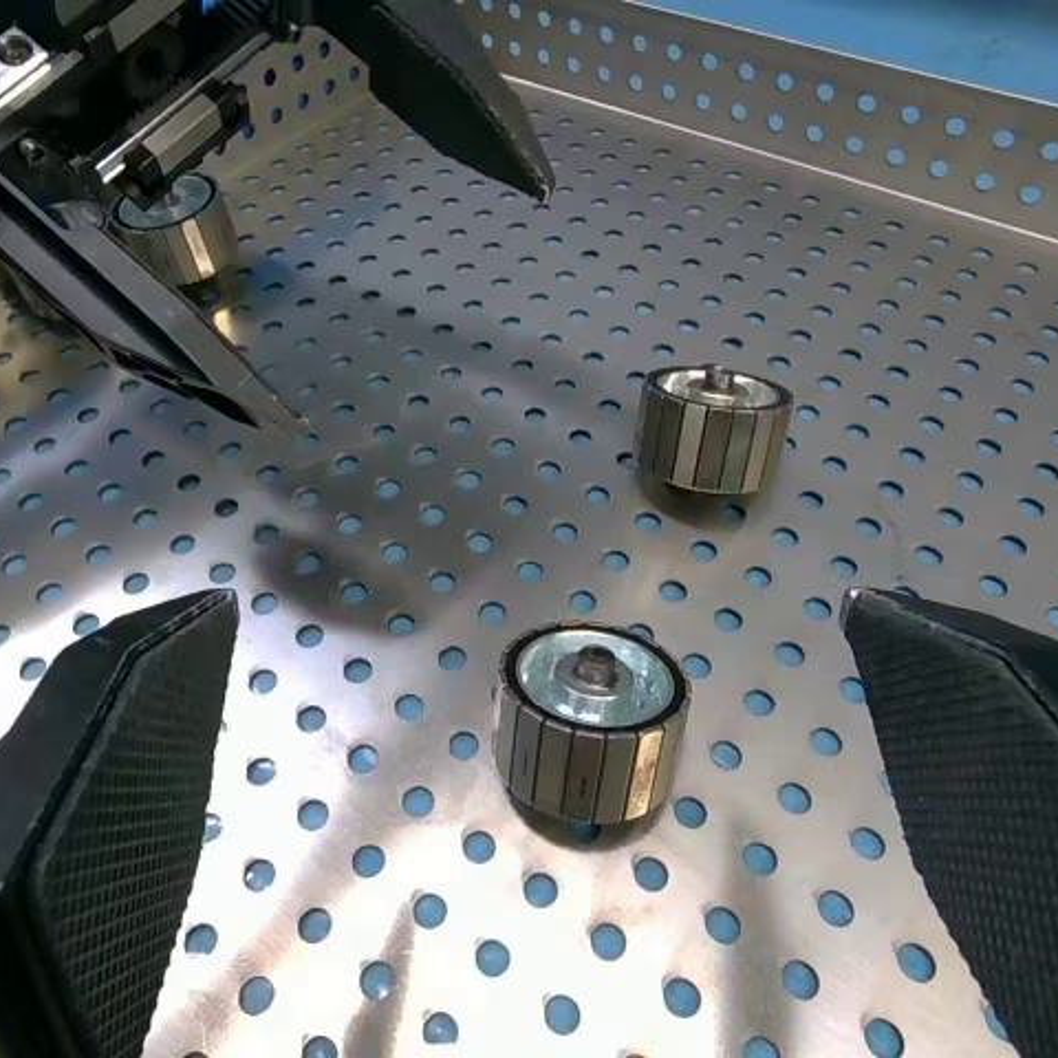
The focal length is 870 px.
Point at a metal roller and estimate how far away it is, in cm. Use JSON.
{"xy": [710, 428], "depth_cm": 19.8}
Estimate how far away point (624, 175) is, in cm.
32.2
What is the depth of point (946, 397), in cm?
24.2
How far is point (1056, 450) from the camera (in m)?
0.23
